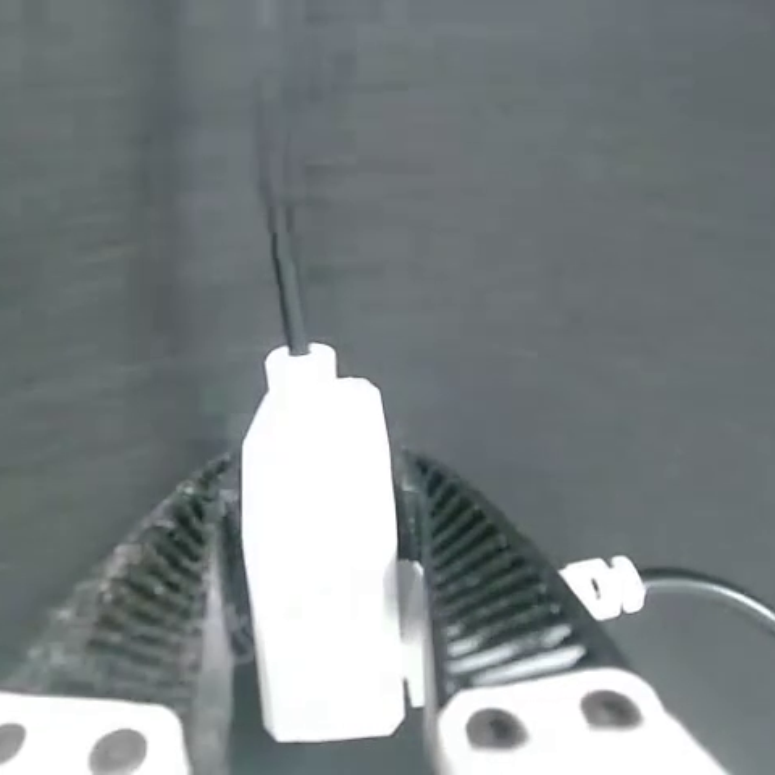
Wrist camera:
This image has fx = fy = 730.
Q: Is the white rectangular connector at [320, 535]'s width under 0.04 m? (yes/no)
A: Yes
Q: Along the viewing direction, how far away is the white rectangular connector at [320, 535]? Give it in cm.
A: 11.3 cm
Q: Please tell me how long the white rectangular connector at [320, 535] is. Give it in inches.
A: 2.6 in
